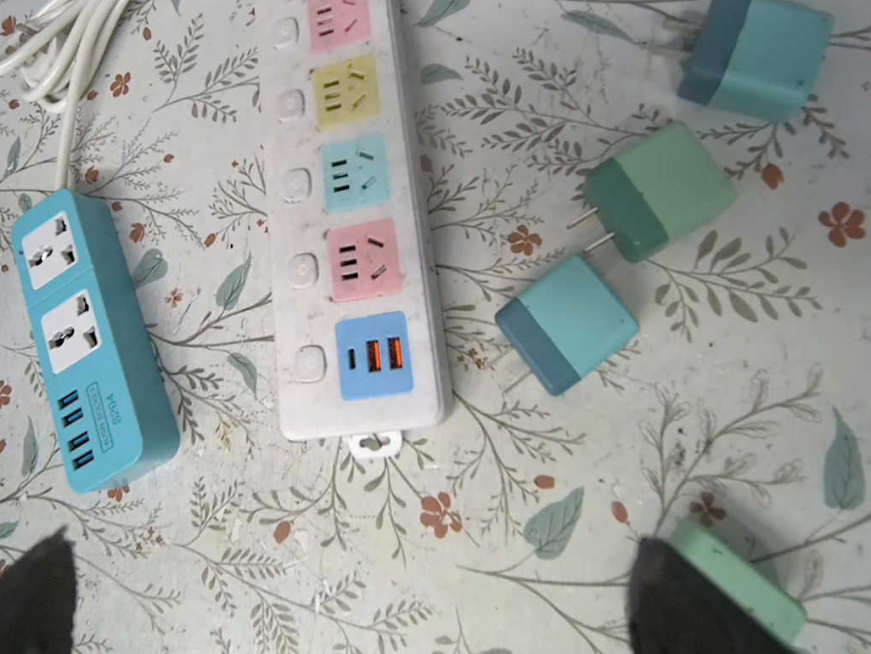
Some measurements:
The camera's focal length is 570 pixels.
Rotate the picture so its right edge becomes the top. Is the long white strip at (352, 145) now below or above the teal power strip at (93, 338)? Above.
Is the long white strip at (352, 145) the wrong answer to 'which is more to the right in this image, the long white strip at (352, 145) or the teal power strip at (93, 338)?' No.
